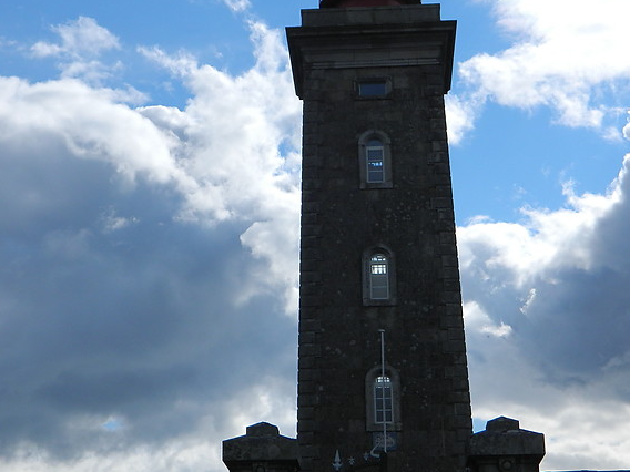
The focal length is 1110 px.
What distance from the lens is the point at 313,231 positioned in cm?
3015

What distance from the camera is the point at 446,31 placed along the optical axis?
3136cm

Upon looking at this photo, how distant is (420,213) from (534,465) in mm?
17946

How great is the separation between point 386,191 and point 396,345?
4367 millimetres

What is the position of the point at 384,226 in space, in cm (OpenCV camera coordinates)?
(187, -26, 3009)

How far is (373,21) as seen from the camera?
3152 centimetres

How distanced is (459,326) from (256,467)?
16.8 m

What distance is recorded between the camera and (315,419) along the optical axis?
28357 mm

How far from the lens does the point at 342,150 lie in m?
31.1

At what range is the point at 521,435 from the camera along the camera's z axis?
12426 mm

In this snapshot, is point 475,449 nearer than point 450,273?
Yes

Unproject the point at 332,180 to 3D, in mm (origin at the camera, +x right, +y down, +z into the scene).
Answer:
(476, -1553, 30744)

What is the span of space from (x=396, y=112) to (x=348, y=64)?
201 cm

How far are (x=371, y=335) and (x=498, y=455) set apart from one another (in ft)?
54.5

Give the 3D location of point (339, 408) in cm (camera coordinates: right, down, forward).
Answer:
(63, 440, 2845)

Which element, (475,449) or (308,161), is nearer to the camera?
(475,449)

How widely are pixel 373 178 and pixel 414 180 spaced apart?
1129 millimetres

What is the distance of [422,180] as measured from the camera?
30502mm

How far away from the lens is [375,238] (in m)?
29.9

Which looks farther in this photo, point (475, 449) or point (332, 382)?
point (332, 382)

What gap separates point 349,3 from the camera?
33.9 meters
